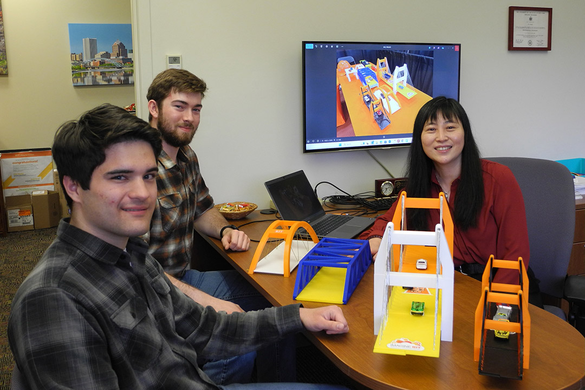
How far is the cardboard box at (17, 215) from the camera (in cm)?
493.0
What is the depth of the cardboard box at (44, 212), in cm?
499.6
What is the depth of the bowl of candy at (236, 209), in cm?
250.4
